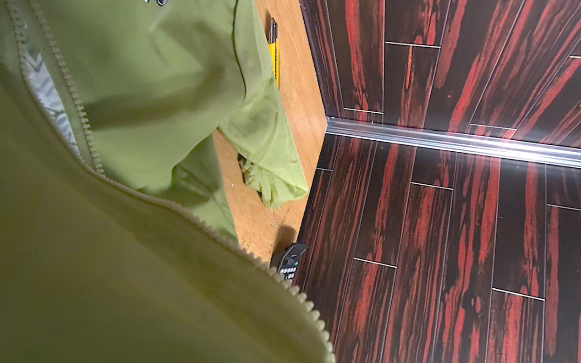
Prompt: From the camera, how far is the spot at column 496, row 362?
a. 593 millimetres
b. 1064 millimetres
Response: a

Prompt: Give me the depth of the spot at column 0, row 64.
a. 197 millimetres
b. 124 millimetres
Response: a

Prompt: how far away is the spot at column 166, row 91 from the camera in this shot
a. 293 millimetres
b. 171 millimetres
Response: a

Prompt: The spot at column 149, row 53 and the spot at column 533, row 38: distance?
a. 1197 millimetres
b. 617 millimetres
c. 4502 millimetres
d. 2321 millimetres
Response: b

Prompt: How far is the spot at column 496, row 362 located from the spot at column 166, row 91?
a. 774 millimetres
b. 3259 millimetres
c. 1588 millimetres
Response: a

